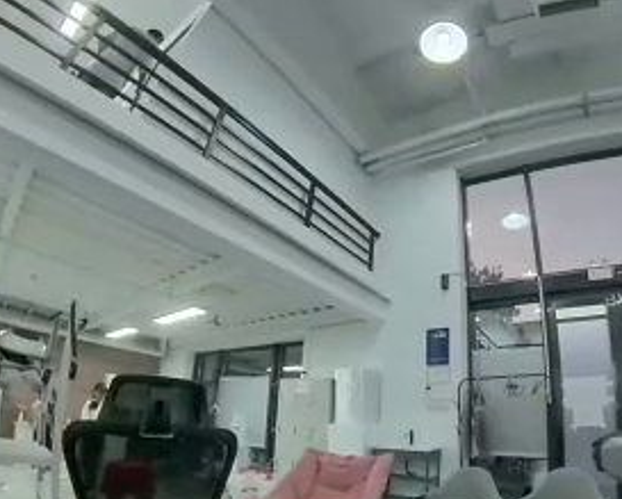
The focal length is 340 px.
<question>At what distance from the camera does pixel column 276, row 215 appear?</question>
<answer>3.16m</answer>
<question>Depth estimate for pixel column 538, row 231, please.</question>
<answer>3.75m</answer>
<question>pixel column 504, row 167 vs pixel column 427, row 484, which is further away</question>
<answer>pixel column 504, row 167</answer>
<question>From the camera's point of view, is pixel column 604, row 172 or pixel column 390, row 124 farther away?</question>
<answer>pixel column 390, row 124</answer>
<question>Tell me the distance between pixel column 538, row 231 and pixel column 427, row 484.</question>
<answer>3.38m</answer>
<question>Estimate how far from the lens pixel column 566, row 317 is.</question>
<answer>3.09m</answer>
